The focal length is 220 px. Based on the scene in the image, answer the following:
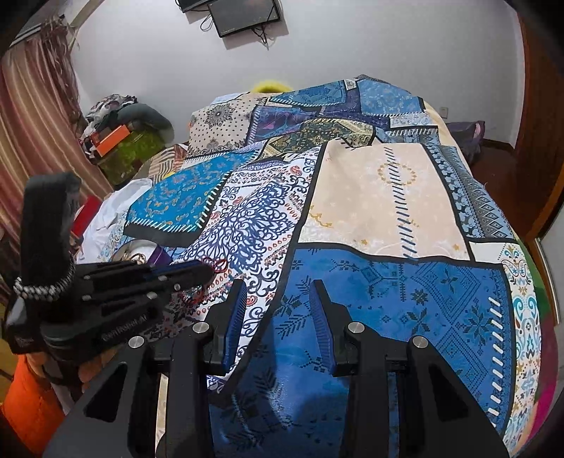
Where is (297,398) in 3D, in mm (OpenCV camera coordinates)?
(12, 85, 88)

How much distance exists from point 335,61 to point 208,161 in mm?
1188

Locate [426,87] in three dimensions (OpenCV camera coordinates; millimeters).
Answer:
(1027, -983, 950)

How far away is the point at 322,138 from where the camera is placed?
0.415m

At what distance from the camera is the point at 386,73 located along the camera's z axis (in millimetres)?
979

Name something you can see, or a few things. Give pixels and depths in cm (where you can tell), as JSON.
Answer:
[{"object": "wall TV", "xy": [243, 15]}, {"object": "patchwork bedspread", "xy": [384, 197], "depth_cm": 22.5}, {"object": "white cloth", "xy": [112, 208], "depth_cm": 76.4}]

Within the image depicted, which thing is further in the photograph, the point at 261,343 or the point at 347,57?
the point at 347,57

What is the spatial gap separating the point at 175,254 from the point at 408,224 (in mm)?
290

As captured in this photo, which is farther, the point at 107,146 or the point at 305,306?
the point at 107,146

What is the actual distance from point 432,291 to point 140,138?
187.0cm

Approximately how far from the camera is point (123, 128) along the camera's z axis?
116.3 cm

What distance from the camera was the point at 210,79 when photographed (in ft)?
3.966

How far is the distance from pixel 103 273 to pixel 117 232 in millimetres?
314

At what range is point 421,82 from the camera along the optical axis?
0.937 m

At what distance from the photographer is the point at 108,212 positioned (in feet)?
2.416

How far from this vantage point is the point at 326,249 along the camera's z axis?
17.3 cm

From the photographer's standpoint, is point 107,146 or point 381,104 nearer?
point 381,104

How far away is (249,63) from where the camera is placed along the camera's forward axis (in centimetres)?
110.1
